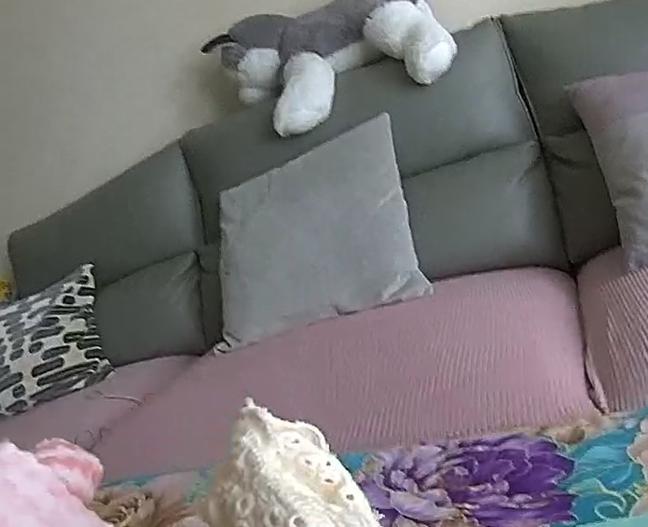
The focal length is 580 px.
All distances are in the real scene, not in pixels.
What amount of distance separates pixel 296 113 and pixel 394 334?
0.581 metres

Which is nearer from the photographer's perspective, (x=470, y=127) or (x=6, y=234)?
(x=470, y=127)

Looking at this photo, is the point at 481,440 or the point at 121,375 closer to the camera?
the point at 481,440

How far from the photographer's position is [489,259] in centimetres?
101.2

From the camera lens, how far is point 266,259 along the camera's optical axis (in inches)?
41.44

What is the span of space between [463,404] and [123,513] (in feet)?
1.236

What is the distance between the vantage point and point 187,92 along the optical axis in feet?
4.997

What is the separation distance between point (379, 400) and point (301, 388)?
141mm

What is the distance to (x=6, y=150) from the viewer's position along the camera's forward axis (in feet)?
5.777

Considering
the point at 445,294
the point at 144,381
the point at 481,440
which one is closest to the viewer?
the point at 481,440

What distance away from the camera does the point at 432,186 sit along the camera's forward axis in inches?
42.41

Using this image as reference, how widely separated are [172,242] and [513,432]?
110.4 centimetres

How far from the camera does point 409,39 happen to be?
109.8 centimetres

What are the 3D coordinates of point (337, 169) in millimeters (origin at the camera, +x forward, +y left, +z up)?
(1087, -24, 181)

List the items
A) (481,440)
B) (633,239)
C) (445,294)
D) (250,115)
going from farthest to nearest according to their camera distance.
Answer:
1. (250,115)
2. (445,294)
3. (633,239)
4. (481,440)

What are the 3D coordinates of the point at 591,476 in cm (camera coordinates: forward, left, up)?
(35.4, -19.1, -14.2)

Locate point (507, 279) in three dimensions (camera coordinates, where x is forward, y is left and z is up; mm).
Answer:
(903, -296, -18)

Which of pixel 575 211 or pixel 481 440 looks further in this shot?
pixel 575 211

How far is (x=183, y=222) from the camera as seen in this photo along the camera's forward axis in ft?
4.613

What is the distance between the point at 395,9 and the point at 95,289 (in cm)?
103.6

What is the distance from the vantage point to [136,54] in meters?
1.546

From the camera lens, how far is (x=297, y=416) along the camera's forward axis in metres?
0.656

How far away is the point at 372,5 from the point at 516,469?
3.438 ft
